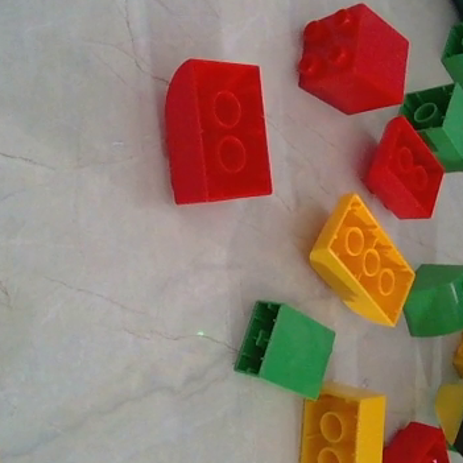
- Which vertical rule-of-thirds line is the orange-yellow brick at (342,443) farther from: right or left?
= left
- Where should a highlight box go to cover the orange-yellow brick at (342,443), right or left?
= right
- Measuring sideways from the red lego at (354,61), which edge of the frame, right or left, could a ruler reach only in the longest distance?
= left
